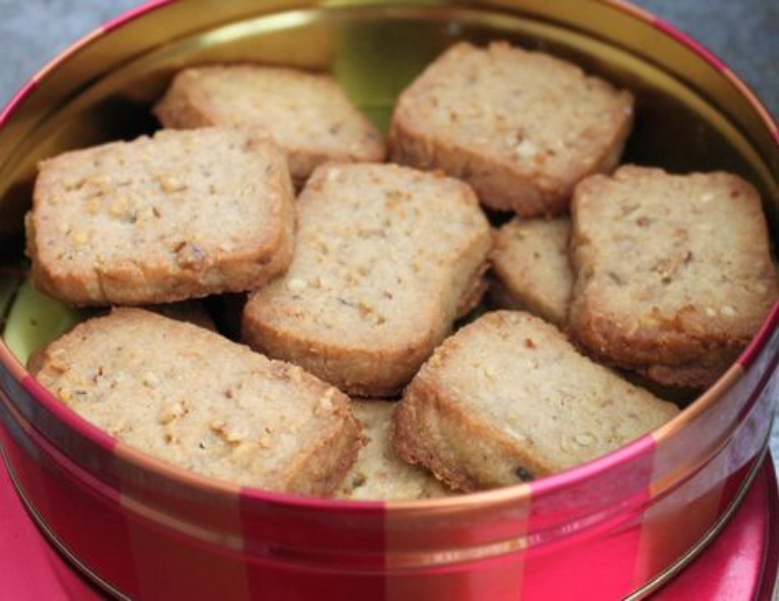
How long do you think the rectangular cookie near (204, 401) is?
62 mm

